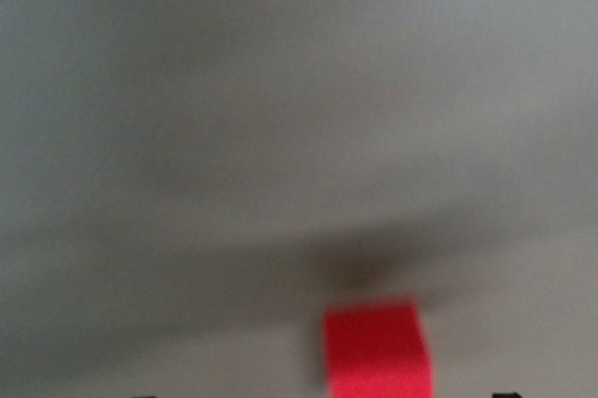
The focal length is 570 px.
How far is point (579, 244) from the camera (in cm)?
19.4
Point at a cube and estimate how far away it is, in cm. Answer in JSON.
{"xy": [377, 375], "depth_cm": 16.8}
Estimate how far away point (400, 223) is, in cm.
18.4
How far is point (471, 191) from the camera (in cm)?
18.1
